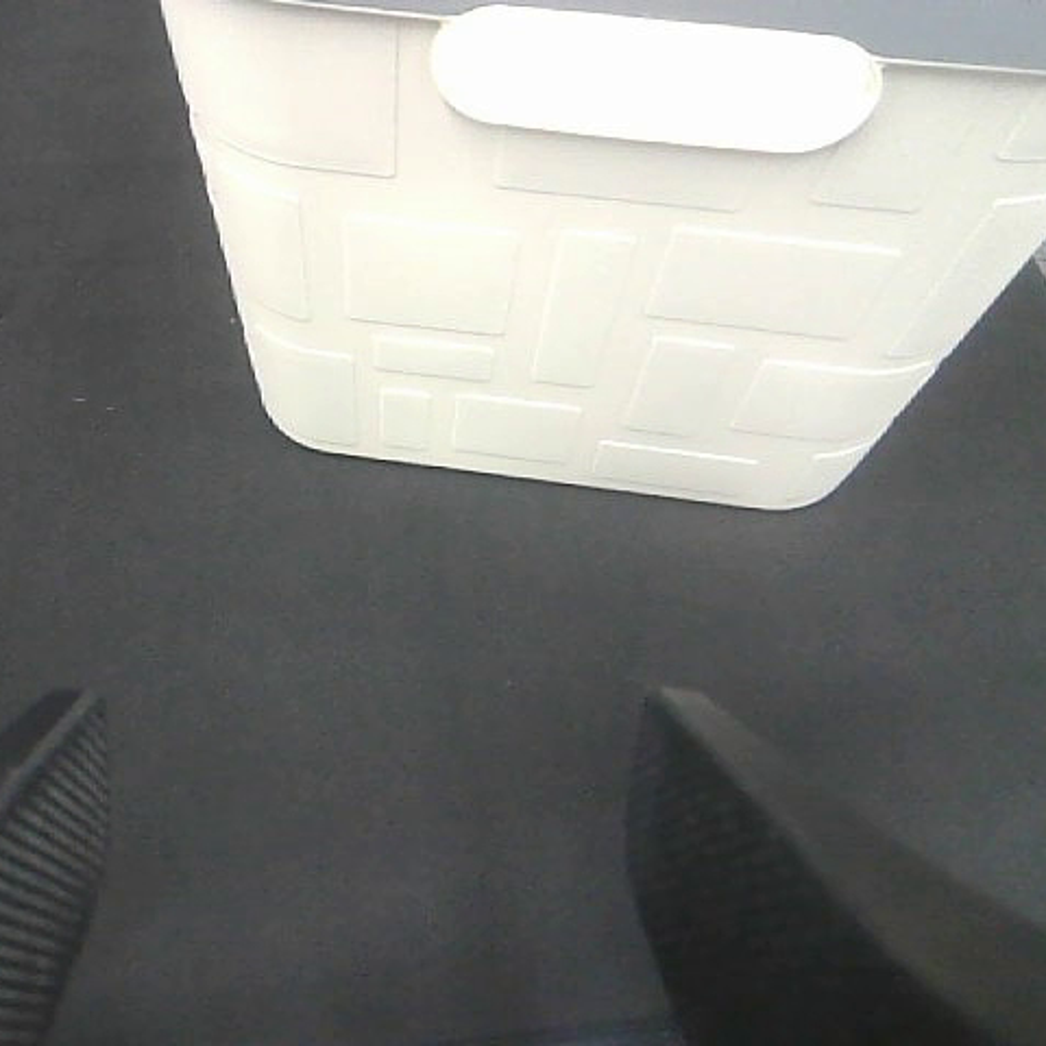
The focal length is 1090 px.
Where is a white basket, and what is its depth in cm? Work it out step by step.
Location: (609, 286)
Edges: (225, 256), (1034, 256)
Apparent size = 1034 - 225 = 809 px
Real size ≈ 20.8 cm
Distance from the camera = focal length * real size / apparent size = 1090 * 20.8 / 809 = 28.0 cm
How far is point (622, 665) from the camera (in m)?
0.347
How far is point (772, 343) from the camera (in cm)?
30.0
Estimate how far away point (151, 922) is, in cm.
30.7
